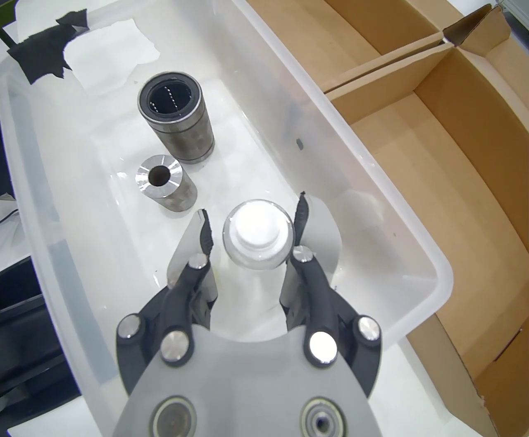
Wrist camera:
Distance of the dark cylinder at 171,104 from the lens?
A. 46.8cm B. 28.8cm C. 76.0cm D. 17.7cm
D.
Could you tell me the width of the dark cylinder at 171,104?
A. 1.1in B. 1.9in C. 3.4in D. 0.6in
B.
